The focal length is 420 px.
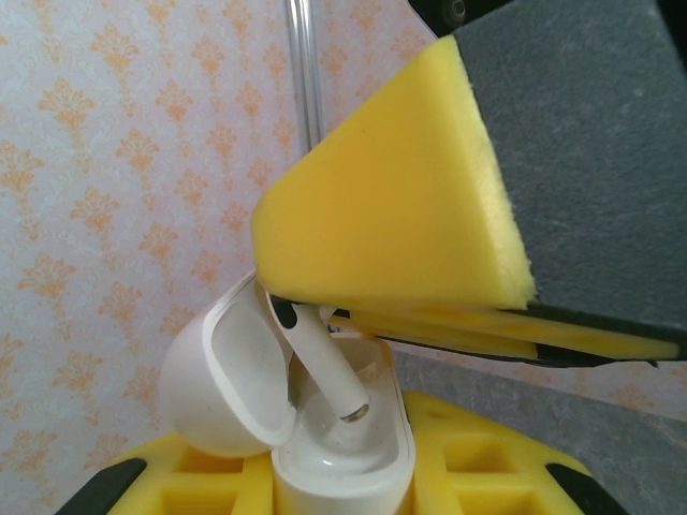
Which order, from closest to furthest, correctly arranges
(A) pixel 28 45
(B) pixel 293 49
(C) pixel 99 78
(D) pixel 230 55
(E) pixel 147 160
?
(A) pixel 28 45 < (C) pixel 99 78 < (E) pixel 147 160 < (D) pixel 230 55 < (B) pixel 293 49

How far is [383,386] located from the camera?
3.02 inches

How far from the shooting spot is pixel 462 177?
4.8 cm

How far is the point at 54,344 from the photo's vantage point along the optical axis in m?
0.488

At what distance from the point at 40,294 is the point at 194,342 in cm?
52.2

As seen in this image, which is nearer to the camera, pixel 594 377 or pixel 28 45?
pixel 28 45

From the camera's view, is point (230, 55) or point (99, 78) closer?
point (99, 78)

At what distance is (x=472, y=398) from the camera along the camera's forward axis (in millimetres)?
641

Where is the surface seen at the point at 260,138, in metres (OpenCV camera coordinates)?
(-0.133, -0.205, 0.721)

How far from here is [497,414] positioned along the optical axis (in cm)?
60.2

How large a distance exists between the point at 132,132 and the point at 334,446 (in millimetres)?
578

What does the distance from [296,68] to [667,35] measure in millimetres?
786

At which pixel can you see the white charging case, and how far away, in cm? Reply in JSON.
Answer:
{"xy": [360, 456], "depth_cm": 6.0}

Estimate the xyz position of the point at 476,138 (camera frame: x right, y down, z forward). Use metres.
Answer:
(0.016, -0.014, 0.048)

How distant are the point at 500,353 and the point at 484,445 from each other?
0.034 m

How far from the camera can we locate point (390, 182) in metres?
0.053

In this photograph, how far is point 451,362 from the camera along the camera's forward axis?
738mm

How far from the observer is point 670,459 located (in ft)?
1.653
